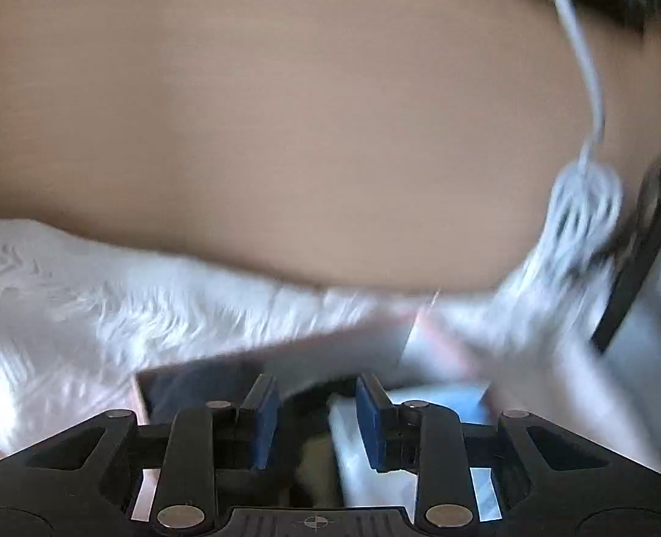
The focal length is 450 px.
The actual distance between the pink box @ (202, 365) and pixel (563, 8) is close to 26.9 centimetres.
Of pixel (322, 5) and pixel (563, 8), the one farther from the camera is pixel (322, 5).
The depth of the pink box @ (202, 365) is 22.8 centimetres.
Weighing pixel (600, 295) against pixel (219, 413) for camera distance, the nearer is pixel (219, 413).
In the depth comparison of pixel (458, 450) and pixel (658, 285), the closer one is pixel (458, 450).
The 3D distance between pixel (658, 285) and pixel (458, 450) comes to 28.9 centimetres.
From the viewpoint of this photo, pixel (68, 291) is 25.0 centimetres away.
